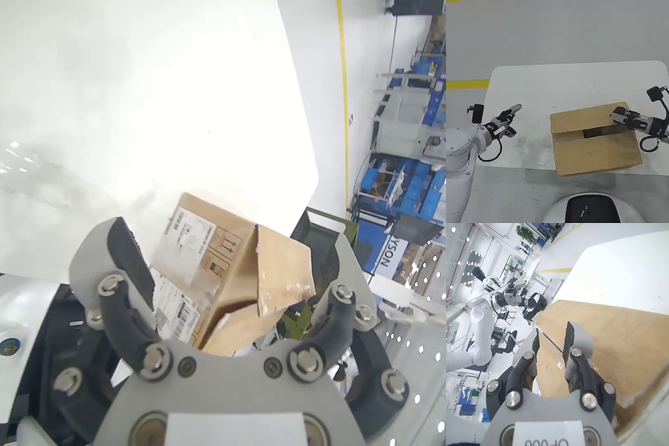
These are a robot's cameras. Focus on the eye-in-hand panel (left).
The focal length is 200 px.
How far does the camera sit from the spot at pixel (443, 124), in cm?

293.8 centimetres

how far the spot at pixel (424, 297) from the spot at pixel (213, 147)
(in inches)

269.8 inches

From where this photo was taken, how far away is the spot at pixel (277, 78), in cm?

43.1 centimetres

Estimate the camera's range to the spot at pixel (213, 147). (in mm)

377 millimetres

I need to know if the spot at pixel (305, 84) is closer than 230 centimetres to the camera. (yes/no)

yes

